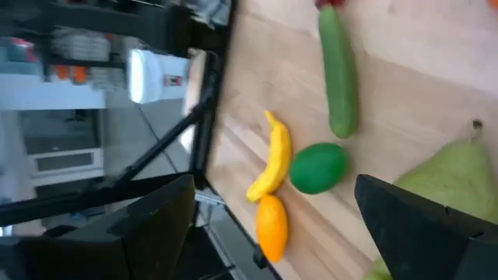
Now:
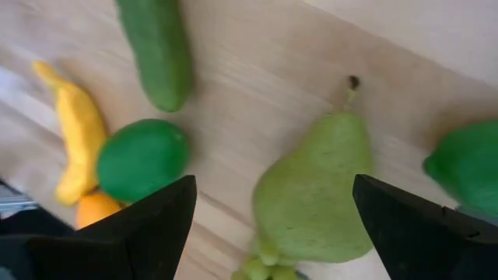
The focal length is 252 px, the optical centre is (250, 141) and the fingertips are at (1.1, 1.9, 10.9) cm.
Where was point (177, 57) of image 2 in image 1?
[354, 106]
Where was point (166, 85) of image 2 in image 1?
[344, 121]
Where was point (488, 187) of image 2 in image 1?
out of view
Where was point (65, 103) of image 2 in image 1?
[277, 133]
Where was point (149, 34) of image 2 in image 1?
[340, 93]
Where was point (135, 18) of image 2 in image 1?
[335, 86]
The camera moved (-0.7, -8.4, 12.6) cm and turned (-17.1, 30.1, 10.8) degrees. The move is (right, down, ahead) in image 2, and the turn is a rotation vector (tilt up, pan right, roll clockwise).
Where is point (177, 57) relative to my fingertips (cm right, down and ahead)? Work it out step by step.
Match in image 1: (354, 106)
Lens distortion: small
Without the rotation = (354, 106) rotated by (17.1, -30.1, -10.8) degrees = (203, 20)
Disparity in y = 20 − 57 = -37 px
Pixels from centre = 20 − 141 = -121 px
Depth = (focal length × move down − pixels from centre × move ahead) / disparity = (252 × (-8.4) − (-121) × 12.6) / (-37) = (-2116.8 − (-1524.6)) / (-37) = -592.2 / (-37) = 16.0 cm
Right of the camera = (x − centre x) × depth / focal length = (177 − 250) × 16.0 / 252 = -4.6 cm
Down from the camera = (y − centre y) × depth / focal length = (57 − 141) × 16.0 / 252 = -5.3 cm
From the fingertips = (right, down, depth) − fingertips = (-4.6, -5.3, 16.0) − (1.1, 1.9, 10.9) = (-5.7, -7.2, 5.1) cm
Is that point where the fingertips would close? no
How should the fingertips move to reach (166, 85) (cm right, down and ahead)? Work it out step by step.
Match in image 1: (344, 121)
Lens distortion: small
Without the rotation = (344, 121) rotated by (17.1, -30.1, -10.8) degrees = (196, 37)
Disparity in y = 37 − 85 = -48 px
Pixels from centre = 37 − 141 = -104 px
Depth = (focal length × move down − pixels from centre × move ahead) / disparity = (252 × (-8.4) − (-104) × 12.6) / (-48) = (-2116.8 − (-1310.4)) / (-48) = -806.4 / (-48) = 16.8 cm
Right of the camera = (x − centre x) × depth / focal length = (166 − 250) × 16.8 / 252 = -5.6 cm
Down from the camera = (y − centre y) × depth / focal length = (85 − 141) × 16.8 / 252 = -3.7 cm
From the fingertips = (right, down, depth) − fingertips = (-5.6, -3.7, 16.8) − (1.1, 1.9, 10.9) = (-6.7, -5.6, 5.9) cm
Is that point where the fingertips would close? no
